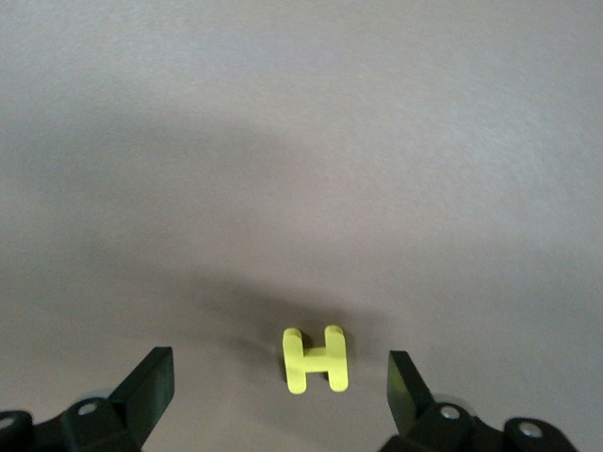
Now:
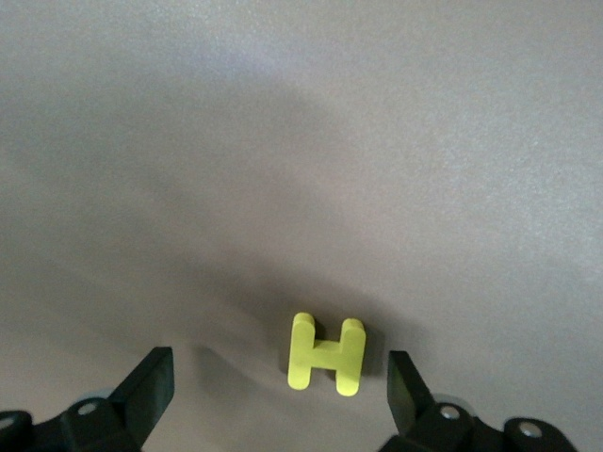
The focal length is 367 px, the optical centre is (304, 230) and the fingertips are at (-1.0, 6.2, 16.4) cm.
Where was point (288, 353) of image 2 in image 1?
[283, 363]
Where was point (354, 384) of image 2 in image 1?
[345, 380]
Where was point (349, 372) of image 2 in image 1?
[338, 371]
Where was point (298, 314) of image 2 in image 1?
[286, 329]
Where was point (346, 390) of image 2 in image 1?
[338, 386]
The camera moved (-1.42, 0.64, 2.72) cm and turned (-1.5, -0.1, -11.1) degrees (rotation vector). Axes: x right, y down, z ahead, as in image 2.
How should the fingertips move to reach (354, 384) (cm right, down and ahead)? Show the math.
In image 1: (345, 380)
Lens distortion: small
Corrected for the turn = (345, 380) rotated by (1.5, 0.1, 11.1) degrees = (317, 374)
Disparity in x = 317 - 354 = -37 px
Pixels from centre = 317 - 304 = 13 px
Depth = (focal length * move right - pixels from centre * move ahead) / disparity = (367 * (-1.42) - 13 * 2.72) / (-37) = (-521.14 - 35.36) / (-37) = -556.5 / (-37) = 15.0 cm
Right of the camera = (x - centre x) * depth / focal length = (354 - 304) * 15.0 / 367 = 2.0 cm
Down from the camera = (y - centre y) * depth / focal length = (384 - 230) * 15.0 / 367 = 6.3 cm
Offset = (right, down, depth) - fingertips = (2.0, 6.3, 15.0) - (-1.0, 6.2, 16.4) = (3.0, 0.1, -1.4) cm
Between the fingers? maybe
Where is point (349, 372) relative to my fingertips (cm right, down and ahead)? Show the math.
In image 1: (338, 371)
Lens distortion: small
Corrected for the turn = (338, 371) rotated by (1.5, 0.1, 11.1) degrees = (312, 364)
Disparity in x = 312 - 349 = -37 px
Pixels from centre = 312 - 304 = 8 px
Depth = (focal length * move right - pixels from centre * move ahead) / disparity = (367 * (-1.42) - 8 * 2.72) / (-37) = (-521.14 - 21.76) / (-37) = -542.9 / (-37) = 14.7 cm
Right of the camera = (x - centre x) * depth / focal length = (349 - 304) * 14.7 / 367 = 1.8 cm
Down from the camera = (y - centre y) * depth / focal length = (372 - 230) * 14.7 / 367 = 5.7 cm
Offset = (right, down, depth) - fingertips = (1.8, 5.7, 14.7) - (-1.0, 6.2, 16.4) = (2.8, -0.5, -1.7) cm
Between the fingers? maybe
